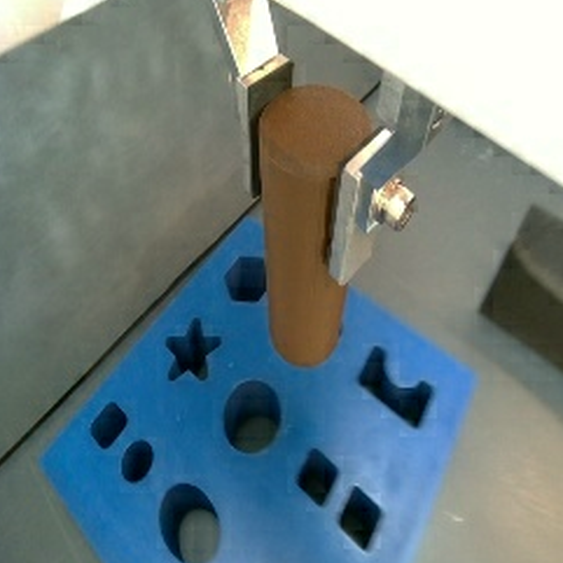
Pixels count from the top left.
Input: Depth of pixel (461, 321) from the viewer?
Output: 356mm
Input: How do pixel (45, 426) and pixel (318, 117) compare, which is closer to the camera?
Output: pixel (318, 117)
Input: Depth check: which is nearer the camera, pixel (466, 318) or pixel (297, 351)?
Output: pixel (297, 351)
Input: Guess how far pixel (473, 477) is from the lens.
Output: 285mm
